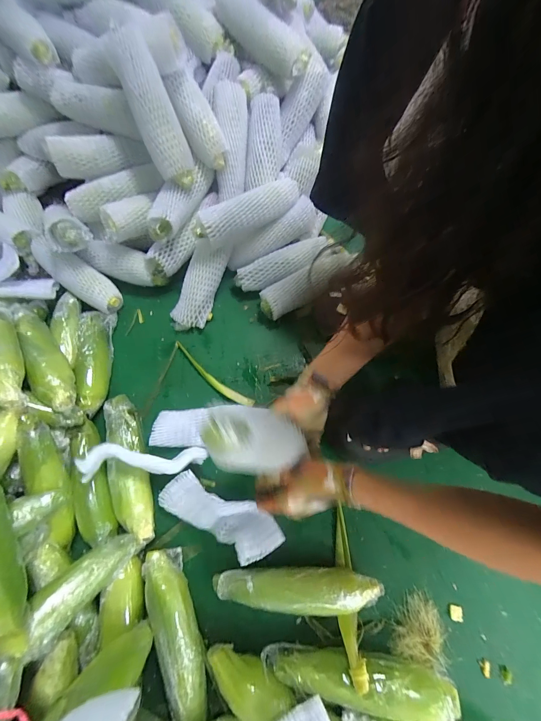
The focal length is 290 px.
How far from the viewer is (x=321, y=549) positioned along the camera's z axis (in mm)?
458

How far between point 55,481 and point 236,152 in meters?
0.681

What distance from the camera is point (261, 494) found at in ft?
1.295

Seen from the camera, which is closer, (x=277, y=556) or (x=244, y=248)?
(x=277, y=556)

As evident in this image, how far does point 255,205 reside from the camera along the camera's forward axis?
551 mm

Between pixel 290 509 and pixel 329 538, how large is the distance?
157 mm

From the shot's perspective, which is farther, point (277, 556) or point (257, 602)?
point (277, 556)

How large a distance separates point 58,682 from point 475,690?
1.784 feet

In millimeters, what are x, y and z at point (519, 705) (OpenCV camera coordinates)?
(340, 473, 392)

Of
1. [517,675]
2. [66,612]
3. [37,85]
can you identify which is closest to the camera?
[66,612]

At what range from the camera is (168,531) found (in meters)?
0.477

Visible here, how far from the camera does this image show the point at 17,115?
579 millimetres

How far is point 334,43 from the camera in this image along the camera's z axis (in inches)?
34.24

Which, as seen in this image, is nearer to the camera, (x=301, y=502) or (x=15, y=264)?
(x=301, y=502)

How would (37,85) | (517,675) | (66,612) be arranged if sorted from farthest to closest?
(37,85), (517,675), (66,612)

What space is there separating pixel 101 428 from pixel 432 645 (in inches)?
24.99

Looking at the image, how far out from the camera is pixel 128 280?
613 millimetres

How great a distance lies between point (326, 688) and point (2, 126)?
1123mm

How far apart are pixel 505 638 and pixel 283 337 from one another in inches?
23.16

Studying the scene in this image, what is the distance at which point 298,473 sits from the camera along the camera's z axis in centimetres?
37.5

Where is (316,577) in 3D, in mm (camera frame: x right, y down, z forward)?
(66, 314, 413)

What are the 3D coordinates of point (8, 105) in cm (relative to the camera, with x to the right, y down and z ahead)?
(-51.7, -50.4, 56.5)

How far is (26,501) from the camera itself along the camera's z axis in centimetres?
38.8
